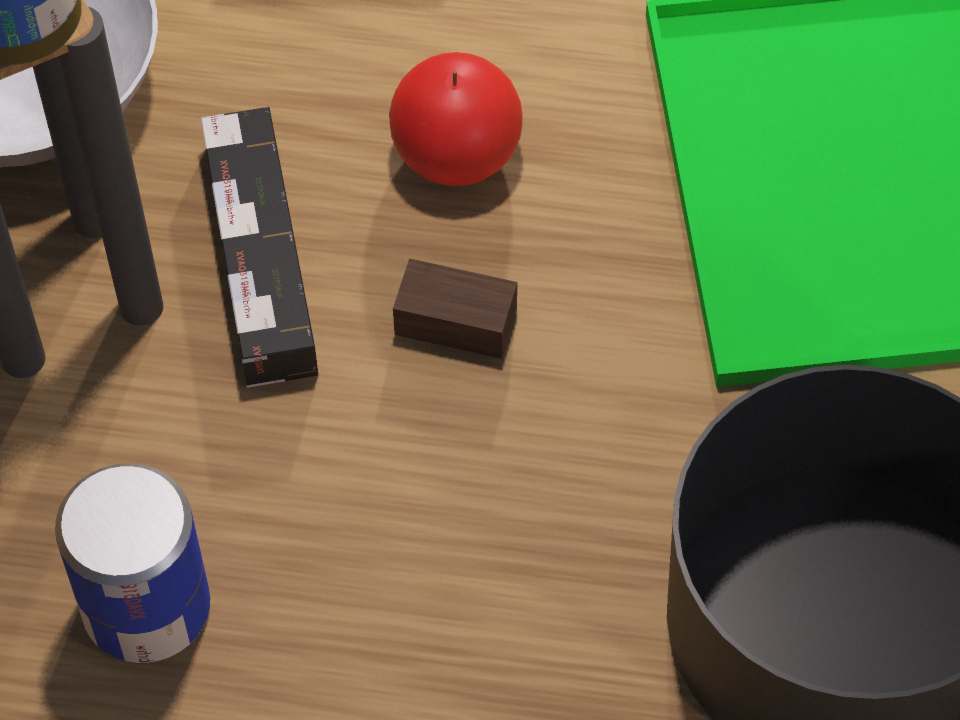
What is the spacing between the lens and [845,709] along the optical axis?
4.416ft

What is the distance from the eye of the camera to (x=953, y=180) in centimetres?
163.0

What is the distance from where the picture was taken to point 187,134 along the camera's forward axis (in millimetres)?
1656

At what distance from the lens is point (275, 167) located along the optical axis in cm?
160.0

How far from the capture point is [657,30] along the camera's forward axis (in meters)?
1.677

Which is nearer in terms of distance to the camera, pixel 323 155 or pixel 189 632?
pixel 189 632

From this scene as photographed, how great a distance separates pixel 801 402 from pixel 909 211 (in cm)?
21.9

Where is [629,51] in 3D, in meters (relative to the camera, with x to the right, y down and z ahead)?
(0.098, -0.202, 1.688)

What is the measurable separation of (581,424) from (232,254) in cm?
23.6

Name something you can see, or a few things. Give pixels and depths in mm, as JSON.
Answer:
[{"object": "block", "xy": [455, 308], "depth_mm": 1552}, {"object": "can", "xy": [134, 562], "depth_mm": 1379}]

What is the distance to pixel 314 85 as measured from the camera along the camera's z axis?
167.5 cm

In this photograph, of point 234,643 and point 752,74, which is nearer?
point 234,643

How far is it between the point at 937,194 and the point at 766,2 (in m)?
0.180

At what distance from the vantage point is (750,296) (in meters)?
1.587

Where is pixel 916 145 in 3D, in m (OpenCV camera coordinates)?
(0.278, -0.137, 1.644)

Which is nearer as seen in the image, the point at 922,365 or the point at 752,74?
the point at 922,365

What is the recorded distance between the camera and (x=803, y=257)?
1.601 meters

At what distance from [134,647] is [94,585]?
0.248ft
